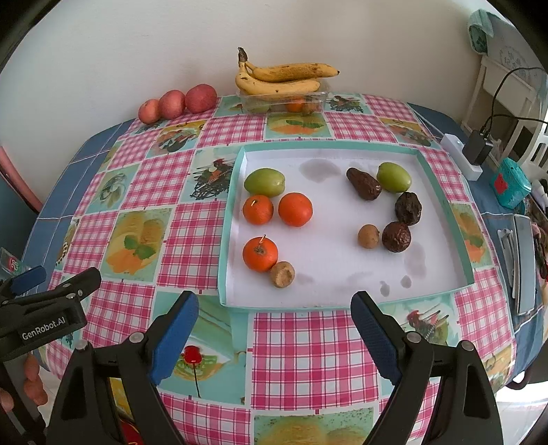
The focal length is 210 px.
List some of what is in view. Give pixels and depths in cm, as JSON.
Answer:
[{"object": "tray", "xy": [425, 240], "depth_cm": 22.7}]

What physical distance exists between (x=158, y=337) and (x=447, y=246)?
32.0cm

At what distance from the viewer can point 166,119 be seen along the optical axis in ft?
1.528

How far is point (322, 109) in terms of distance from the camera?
0.406 metres

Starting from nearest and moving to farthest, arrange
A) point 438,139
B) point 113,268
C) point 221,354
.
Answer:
point 221,354, point 113,268, point 438,139

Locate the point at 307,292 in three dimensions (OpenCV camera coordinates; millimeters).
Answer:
(34, 72, 209)

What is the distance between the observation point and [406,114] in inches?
16.22

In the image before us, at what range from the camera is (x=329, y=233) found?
244 millimetres

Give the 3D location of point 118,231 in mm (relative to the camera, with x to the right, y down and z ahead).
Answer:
(-247, 11, 275)

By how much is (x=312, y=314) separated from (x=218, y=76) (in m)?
0.575

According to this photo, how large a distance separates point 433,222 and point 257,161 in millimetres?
278

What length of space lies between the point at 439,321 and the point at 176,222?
0.361m

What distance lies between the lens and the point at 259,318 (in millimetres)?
200

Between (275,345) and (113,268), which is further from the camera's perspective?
(113,268)

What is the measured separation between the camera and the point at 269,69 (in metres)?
0.361

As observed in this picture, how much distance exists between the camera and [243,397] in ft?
0.494

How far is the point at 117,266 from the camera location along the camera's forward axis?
24.1 centimetres
